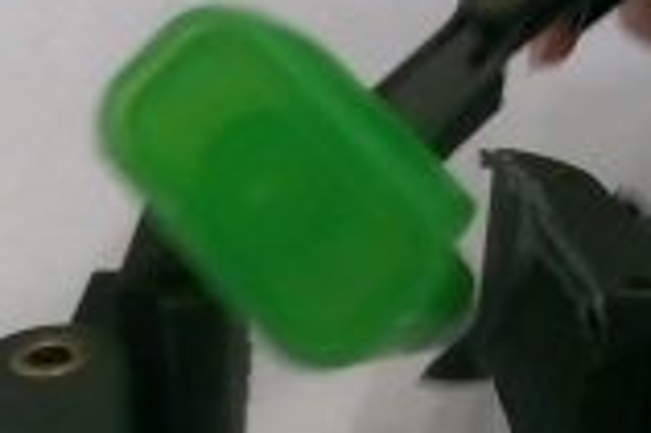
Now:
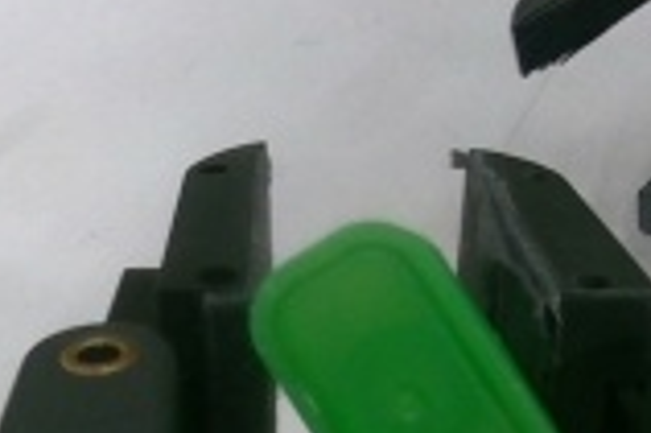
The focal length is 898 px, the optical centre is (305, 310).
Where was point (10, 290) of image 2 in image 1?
out of view
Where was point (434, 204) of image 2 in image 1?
hidden
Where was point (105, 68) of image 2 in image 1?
out of view
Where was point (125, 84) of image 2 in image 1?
out of view
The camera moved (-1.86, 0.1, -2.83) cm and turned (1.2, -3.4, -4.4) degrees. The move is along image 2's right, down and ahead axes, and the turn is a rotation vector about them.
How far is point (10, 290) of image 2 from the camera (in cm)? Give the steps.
Match in image 1: out of view, so can't triangulate
Estimated depth: about 24.0 cm
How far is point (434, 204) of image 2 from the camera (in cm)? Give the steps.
Match in image 1: hidden, so can't triangulate
Estimated depth: about 29.7 cm
